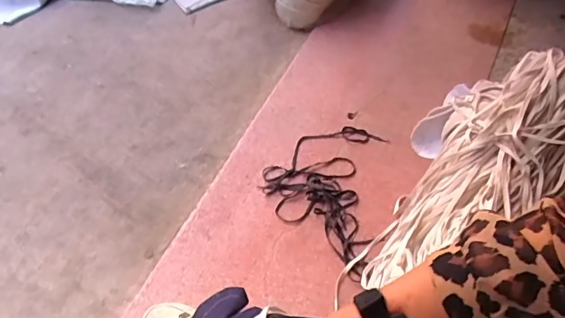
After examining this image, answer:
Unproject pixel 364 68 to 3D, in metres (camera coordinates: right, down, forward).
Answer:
(0.234, -0.258, 1.302)

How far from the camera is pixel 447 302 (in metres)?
0.322

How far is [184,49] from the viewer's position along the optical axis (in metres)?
1.339

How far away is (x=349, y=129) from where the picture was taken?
113.9cm

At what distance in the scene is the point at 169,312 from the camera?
839mm

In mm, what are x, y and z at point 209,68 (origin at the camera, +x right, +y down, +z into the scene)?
(-211, -260, 1322)

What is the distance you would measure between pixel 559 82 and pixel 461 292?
0.598 m

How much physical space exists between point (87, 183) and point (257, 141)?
41.6 centimetres

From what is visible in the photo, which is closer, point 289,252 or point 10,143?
point 289,252

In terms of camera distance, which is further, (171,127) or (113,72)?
(113,72)

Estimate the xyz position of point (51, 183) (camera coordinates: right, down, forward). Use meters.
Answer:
(-0.552, 0.059, 1.091)

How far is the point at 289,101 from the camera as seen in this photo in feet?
3.937

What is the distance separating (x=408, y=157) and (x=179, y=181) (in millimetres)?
544

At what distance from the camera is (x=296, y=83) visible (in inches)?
48.85

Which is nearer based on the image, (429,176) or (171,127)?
(429,176)

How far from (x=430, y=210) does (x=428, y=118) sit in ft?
0.880

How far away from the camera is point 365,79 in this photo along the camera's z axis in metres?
1.278

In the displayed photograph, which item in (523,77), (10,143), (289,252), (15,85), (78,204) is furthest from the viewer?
(15,85)

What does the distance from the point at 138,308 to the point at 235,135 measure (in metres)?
0.474

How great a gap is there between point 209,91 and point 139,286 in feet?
1.926

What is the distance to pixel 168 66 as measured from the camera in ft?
4.242

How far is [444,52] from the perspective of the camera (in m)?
1.327

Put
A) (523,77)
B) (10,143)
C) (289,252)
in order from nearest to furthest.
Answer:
(523,77)
(289,252)
(10,143)
